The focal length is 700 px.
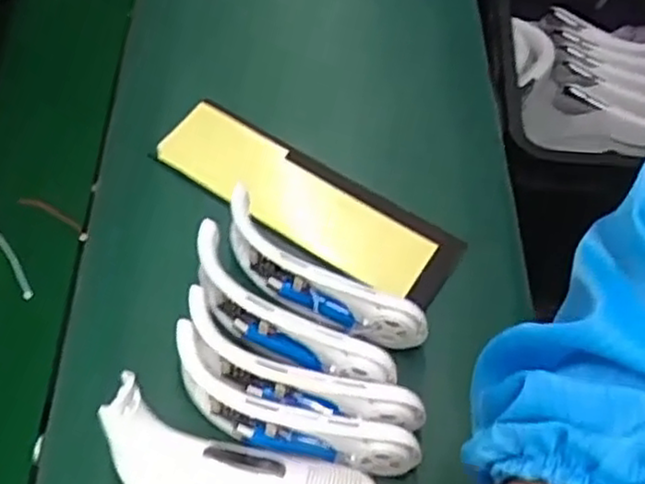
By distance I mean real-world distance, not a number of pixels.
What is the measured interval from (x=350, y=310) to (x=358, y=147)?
0.367 m

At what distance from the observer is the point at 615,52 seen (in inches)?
49.10

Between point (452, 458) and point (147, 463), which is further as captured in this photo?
point (452, 458)

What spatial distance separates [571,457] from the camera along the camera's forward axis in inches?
11.21

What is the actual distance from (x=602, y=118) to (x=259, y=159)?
0.726 meters

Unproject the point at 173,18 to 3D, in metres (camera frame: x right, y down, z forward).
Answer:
(-0.228, -0.339, 1.043)

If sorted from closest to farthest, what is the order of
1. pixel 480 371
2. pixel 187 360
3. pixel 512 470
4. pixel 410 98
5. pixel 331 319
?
1. pixel 512 470
2. pixel 480 371
3. pixel 187 360
4. pixel 331 319
5. pixel 410 98

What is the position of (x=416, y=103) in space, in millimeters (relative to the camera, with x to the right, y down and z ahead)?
(114, -170, 862)

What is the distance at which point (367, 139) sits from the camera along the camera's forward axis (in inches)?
35.07

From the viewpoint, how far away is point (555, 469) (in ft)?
0.944

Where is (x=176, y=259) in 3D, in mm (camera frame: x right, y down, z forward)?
(-127, 15, 607)

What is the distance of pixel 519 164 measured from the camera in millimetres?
798

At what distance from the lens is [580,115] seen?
1189 mm

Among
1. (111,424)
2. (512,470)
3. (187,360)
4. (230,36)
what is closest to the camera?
(512,470)

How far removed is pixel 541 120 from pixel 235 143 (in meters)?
0.685

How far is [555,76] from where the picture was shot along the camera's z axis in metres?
1.238

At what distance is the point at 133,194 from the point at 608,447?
491 mm

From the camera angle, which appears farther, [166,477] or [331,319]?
[331,319]

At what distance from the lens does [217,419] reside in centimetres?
54.4

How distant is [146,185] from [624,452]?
494 mm

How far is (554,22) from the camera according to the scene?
1.313 metres

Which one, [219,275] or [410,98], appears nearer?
[219,275]
